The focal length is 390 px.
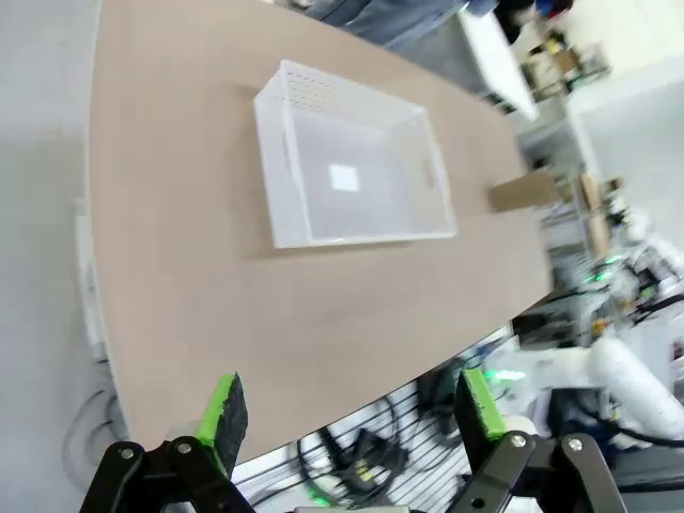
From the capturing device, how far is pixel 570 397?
7.250 ft

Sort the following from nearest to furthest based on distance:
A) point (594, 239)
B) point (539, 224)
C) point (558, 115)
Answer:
point (539, 224) < point (594, 239) < point (558, 115)

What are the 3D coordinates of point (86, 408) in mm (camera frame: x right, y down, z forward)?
(-675, 387, 815)

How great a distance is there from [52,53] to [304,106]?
3.454 feet

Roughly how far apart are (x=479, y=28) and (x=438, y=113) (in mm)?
883

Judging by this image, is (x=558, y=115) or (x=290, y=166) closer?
(x=290, y=166)

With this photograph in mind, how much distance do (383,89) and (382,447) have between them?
2.089 ft

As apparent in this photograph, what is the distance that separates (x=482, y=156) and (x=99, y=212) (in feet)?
2.664

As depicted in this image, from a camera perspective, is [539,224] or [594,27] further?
[594,27]

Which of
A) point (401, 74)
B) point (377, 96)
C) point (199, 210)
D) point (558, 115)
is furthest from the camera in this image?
point (558, 115)

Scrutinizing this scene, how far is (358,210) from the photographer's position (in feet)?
1.733

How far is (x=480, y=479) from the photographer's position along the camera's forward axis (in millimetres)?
71

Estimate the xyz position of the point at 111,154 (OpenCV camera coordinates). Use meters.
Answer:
(-0.218, -0.102, 0.313)

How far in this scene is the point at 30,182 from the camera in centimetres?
80.4

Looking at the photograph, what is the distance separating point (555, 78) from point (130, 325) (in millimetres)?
3921

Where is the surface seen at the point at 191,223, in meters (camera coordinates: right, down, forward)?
(-0.148, -0.038, 0.363)

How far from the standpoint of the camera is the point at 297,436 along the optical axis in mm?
399

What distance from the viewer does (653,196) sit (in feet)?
10.763

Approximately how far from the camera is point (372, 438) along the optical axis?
64.0 centimetres

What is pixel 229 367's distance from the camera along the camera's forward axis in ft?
1.192

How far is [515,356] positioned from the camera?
105.7cm

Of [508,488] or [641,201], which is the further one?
[641,201]

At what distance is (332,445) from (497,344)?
675mm
